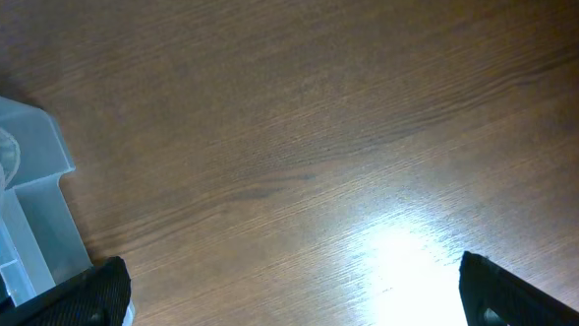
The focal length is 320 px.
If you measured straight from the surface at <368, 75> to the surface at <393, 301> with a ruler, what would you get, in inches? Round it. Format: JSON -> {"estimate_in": 10}
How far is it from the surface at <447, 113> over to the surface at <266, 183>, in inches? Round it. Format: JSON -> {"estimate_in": 8}
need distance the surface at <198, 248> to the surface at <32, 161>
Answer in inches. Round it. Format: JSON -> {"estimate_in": 7}
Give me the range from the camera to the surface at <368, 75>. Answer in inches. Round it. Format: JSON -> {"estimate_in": 13}
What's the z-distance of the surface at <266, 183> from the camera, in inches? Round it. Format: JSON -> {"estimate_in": 13}
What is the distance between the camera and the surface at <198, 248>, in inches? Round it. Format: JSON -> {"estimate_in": 13}
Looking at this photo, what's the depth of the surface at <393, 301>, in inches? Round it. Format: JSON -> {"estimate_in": 14}
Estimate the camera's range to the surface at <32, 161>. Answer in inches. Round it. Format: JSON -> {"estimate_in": 12}
